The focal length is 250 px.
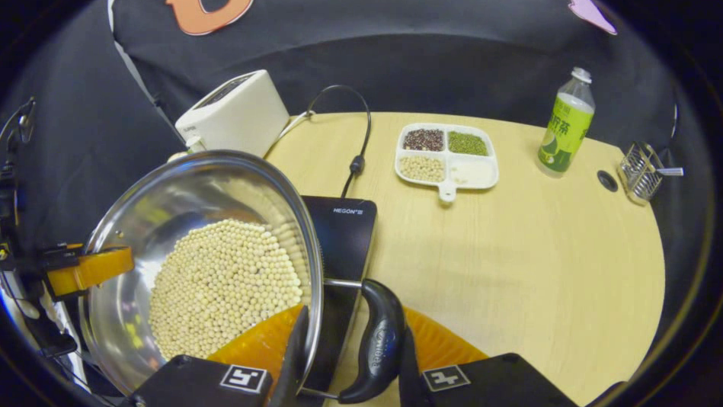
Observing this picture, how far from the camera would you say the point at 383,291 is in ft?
0.393

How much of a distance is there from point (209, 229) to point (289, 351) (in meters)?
0.191

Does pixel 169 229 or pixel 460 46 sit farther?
pixel 460 46

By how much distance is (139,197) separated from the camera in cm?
18.0

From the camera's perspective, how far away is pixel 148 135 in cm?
59.8

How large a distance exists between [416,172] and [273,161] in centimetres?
27.1

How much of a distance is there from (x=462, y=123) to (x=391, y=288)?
15.00 inches

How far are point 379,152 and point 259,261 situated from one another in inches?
11.97

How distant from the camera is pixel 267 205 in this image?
0.198m

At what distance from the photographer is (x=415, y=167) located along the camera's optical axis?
36.7 centimetres

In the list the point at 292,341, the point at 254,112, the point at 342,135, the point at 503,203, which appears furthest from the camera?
the point at 342,135

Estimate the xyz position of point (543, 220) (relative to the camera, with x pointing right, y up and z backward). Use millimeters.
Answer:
(261, -23, -279)

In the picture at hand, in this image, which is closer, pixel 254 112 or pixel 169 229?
pixel 169 229

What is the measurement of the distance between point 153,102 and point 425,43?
0.903 metres

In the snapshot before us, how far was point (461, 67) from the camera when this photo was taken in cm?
45.3

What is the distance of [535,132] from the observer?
1.309ft

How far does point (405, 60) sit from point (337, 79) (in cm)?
17.8

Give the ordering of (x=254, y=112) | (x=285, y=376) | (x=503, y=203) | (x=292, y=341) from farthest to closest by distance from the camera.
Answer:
1. (x=254, y=112)
2. (x=503, y=203)
3. (x=292, y=341)
4. (x=285, y=376)

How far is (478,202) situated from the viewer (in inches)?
12.72

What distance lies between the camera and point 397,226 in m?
0.324

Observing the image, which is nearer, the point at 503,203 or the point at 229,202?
the point at 229,202

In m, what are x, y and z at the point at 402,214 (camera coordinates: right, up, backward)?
(0.057, -0.017, -0.334)

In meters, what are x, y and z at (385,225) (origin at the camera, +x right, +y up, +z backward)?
(0.032, -0.034, -0.328)
